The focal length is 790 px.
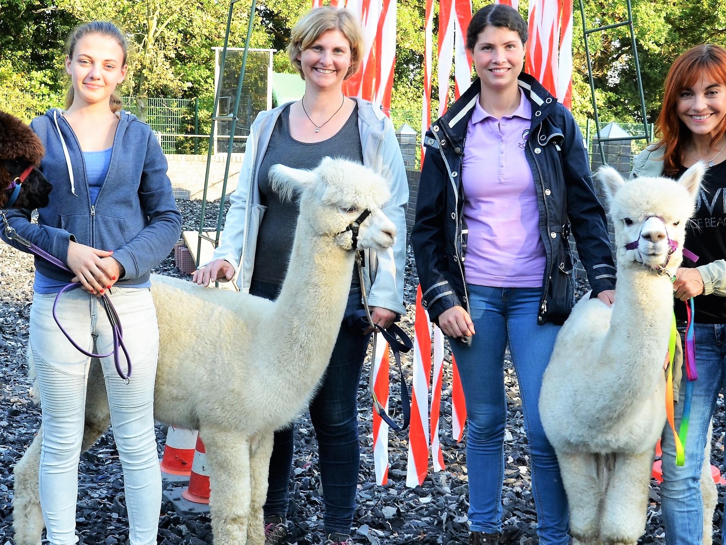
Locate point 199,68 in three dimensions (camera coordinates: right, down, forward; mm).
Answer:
(-5860, -7298, 28205)

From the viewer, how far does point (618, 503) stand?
9.73ft

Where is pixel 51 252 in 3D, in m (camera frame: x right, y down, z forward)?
(-1.06, -0.07, 2.66)

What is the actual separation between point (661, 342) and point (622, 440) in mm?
405

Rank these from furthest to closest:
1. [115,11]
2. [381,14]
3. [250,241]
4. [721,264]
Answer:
[115,11]
[381,14]
[250,241]
[721,264]

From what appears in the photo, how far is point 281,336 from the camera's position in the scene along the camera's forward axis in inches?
122

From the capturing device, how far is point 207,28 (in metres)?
26.2

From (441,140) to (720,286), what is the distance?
1.15m

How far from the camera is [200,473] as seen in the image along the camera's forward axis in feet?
12.9

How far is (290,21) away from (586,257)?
25525 millimetres

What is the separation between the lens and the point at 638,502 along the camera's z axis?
2975 millimetres

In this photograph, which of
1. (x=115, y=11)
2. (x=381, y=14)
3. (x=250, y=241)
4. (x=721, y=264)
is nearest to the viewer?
(x=721, y=264)

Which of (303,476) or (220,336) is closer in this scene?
(220,336)

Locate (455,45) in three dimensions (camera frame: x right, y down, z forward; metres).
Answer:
(0.56, -1.38, 4.79)

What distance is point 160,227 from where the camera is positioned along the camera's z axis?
2906 mm

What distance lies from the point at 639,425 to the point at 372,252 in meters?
1.21

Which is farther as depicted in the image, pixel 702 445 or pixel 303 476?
pixel 303 476

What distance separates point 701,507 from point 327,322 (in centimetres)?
158

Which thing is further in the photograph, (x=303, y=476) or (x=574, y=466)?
(x=303, y=476)

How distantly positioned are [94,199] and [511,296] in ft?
5.25

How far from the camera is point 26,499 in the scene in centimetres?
318

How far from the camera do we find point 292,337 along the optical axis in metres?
3.07

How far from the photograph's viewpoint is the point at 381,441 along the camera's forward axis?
4.33m
